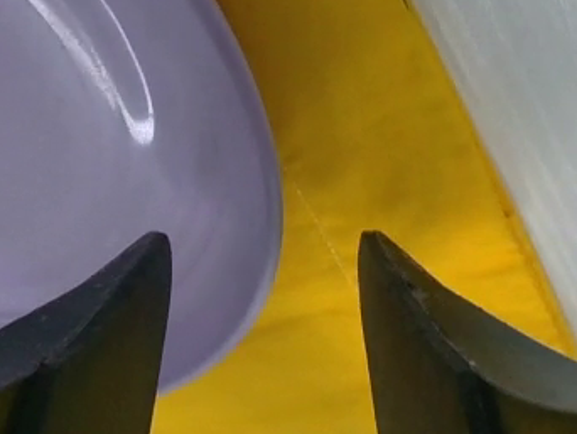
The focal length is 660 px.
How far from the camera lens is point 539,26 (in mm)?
123

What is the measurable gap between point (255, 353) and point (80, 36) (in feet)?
0.378

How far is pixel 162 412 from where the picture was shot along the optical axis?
24.5cm

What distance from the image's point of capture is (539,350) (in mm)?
87

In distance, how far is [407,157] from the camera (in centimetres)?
14.8

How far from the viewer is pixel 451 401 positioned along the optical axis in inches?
3.05

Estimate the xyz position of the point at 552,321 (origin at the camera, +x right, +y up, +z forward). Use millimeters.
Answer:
(72, -28, 184)

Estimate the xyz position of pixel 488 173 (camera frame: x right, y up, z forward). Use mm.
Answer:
(45, 10, 150)

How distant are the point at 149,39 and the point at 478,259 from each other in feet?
0.317

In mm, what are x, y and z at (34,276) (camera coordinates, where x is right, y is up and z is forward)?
(-75, -17, 196)

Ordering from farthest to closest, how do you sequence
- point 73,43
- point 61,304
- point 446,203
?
1. point 446,203
2. point 73,43
3. point 61,304

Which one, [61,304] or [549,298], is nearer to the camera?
[61,304]

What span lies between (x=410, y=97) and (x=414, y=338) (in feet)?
0.191

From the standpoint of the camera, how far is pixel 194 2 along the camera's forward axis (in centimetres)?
12.5

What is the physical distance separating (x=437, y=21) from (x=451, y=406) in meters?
0.076

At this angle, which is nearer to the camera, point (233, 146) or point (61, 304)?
point (61, 304)

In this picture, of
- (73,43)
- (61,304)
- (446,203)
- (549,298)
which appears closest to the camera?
(61,304)

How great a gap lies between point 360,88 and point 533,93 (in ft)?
0.116

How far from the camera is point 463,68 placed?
0.431 ft

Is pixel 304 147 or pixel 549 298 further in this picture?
pixel 549 298

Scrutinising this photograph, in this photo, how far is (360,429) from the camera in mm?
238

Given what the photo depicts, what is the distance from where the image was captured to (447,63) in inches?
5.16
